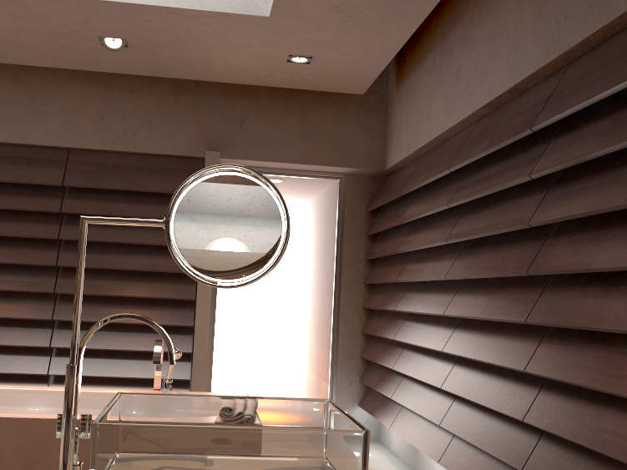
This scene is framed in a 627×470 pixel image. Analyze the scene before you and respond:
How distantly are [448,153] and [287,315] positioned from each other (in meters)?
2.12

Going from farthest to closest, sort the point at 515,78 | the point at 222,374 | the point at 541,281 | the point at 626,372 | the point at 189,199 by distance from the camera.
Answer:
the point at 222,374
the point at 515,78
the point at 541,281
the point at 626,372
the point at 189,199

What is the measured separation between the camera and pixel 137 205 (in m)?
5.31

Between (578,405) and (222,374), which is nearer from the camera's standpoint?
(578,405)

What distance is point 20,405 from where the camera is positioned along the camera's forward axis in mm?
3522

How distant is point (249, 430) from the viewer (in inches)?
42.7

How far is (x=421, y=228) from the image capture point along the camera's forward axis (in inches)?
181

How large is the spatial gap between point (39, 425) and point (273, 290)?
304cm

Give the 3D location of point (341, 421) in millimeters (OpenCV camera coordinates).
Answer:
(50, 327, 1296)

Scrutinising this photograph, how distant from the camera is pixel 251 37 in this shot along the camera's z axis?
14.1 ft

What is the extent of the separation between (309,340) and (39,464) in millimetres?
3131

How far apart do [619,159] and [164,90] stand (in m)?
3.72

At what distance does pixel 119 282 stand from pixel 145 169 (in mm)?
839

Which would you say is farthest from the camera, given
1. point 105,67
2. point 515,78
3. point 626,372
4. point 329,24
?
point 105,67

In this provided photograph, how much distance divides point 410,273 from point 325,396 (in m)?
1.61

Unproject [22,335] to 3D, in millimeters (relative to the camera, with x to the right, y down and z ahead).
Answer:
(-2029, 698, 5115)

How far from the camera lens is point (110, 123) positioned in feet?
17.6

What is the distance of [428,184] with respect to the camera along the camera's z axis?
4.71m

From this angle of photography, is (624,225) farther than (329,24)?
No

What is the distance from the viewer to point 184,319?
5274 mm

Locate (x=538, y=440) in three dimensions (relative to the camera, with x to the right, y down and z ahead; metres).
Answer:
(0.86, 0.79, 2.86)

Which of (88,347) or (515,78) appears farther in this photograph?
(88,347)

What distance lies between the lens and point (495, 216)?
11.0 ft
